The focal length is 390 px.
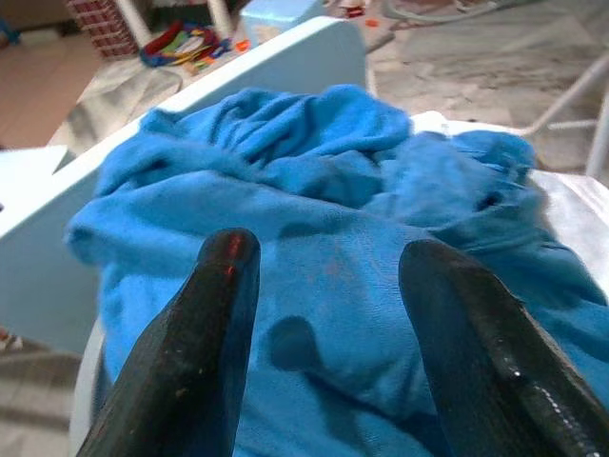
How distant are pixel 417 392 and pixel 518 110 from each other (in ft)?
4.17

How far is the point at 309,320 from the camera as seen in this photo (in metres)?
0.14

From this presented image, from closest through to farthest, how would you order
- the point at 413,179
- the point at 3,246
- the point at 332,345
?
the point at 332,345, the point at 413,179, the point at 3,246

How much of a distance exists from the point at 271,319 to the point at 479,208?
0.334 ft

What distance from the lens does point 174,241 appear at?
0.16 metres

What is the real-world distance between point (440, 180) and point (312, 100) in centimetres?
9.4

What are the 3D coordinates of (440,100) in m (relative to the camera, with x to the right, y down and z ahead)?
(0.429, -0.418, 1.246)

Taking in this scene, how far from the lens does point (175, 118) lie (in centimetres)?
27.8

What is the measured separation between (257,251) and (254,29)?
1568mm

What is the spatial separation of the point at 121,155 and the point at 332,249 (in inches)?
4.56

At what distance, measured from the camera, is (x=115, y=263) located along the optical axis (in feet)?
0.59

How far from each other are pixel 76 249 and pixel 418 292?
0.17 meters

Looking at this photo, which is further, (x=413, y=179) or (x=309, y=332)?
(x=413, y=179)

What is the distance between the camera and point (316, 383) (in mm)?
132

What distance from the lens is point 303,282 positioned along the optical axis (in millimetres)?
141

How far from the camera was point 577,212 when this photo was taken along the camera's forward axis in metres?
0.21

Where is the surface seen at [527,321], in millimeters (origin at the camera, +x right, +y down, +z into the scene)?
(37, 15, 65)

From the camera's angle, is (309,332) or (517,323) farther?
(309,332)

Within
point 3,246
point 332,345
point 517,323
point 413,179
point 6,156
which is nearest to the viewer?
point 517,323

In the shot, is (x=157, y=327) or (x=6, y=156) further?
(x=6, y=156)

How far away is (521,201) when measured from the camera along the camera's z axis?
17.4cm

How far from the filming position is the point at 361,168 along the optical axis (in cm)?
18.2

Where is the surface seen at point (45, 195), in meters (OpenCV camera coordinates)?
(-0.180, -0.023, 0.264)
